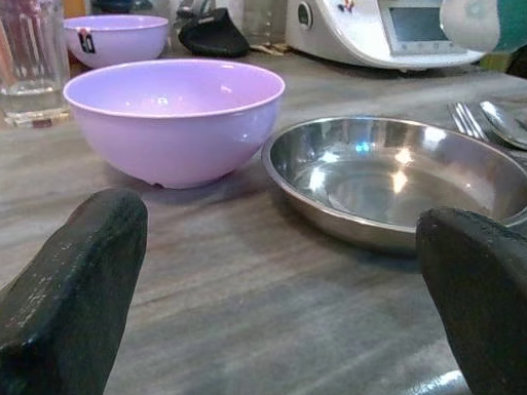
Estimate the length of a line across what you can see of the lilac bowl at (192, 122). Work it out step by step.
True size ≈ 11.3 cm
Edges: (80, 126), (274, 120)
Apparent size = √((274 − 80)² + (126 − 120)²) = 194 px
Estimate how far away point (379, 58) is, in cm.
53.8
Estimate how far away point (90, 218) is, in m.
0.079
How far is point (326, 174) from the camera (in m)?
0.272
